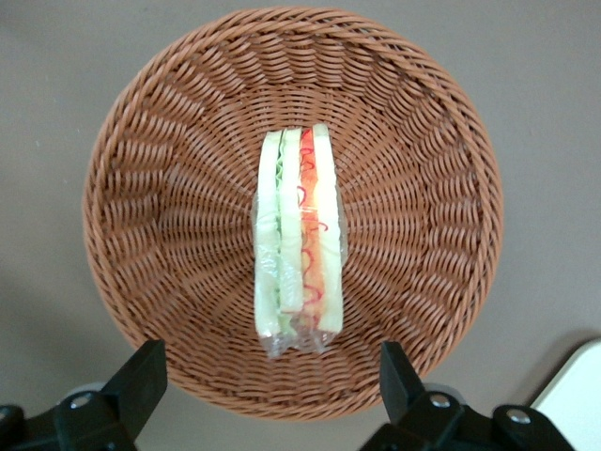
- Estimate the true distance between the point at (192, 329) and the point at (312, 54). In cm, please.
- About 23.0 centimetres.
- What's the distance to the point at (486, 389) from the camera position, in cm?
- About 33.2 centimetres.
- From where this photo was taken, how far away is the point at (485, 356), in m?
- About 0.326 metres.
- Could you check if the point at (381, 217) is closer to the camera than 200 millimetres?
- No.
